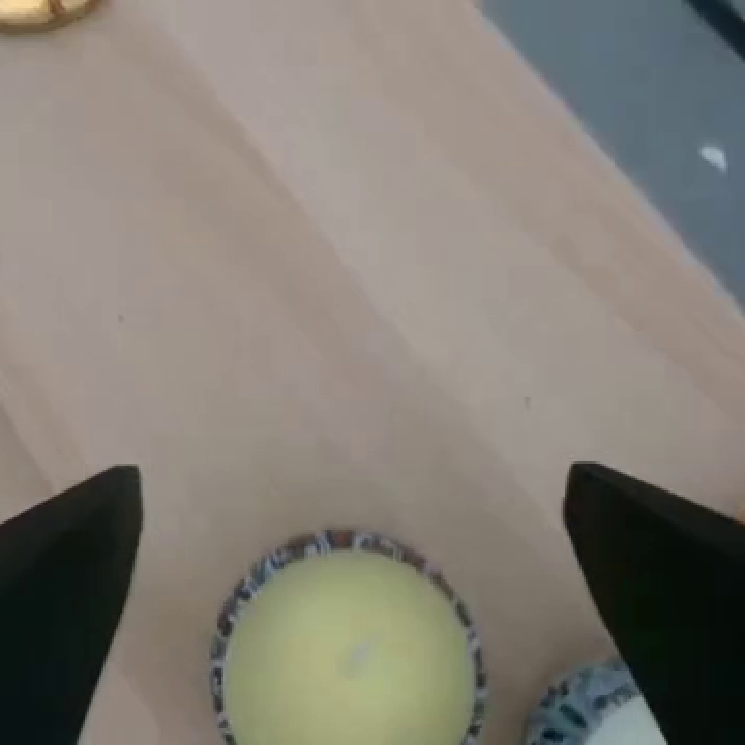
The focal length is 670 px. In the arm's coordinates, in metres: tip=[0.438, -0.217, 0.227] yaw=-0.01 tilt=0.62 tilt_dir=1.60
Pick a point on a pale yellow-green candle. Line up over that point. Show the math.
Pale yellow-green candle: at (350, 659)
Where the gripper would land: (330, 519)
Error right in the picture ≈ 0.005 m
Error up in the picture ≈ -0.036 m
Picture right, in the arm's axes = (cos(yaw), sin(yaw)) = (cos(-0.01), sin(-0.01)) = (1.000, -0.010)
Picture up, in the arm's axes = (-sin(yaw), cos(yaw)) = (0.010, 1.000)
Move = error right × picture right + error up × picture up = 0.005 × (1.000, -0.010) + (-0.036) × (0.010, 1.000) = (0.005, -0.036) m
Target = tip + move = (0.438, -0.217) + (0.005, -0.036) = (0.443, -0.253) m
Length of the move = √(0.005² + (-0.036)²) = 0.036 m
Lined up before the move (within 0.02 m)? 0.036 ≥ 0.02, so no
